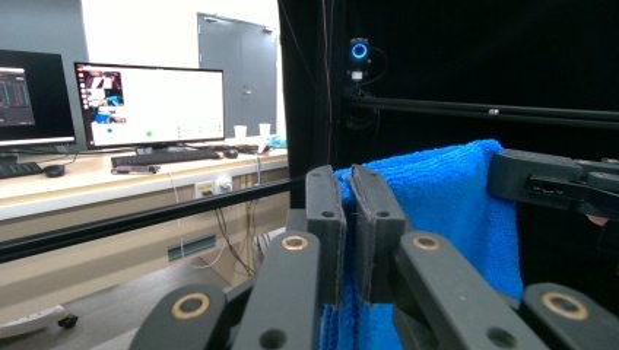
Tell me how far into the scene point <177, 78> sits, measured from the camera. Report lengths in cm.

That's 147.3 cm.

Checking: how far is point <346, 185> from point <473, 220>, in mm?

That's roughly 113 mm.

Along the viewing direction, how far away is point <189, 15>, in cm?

Looks like 351.0 cm.

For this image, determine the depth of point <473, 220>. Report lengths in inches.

It's roughly 7.0 in from the lens.

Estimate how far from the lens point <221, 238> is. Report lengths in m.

Maybe 1.449 m.

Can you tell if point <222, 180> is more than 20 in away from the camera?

yes

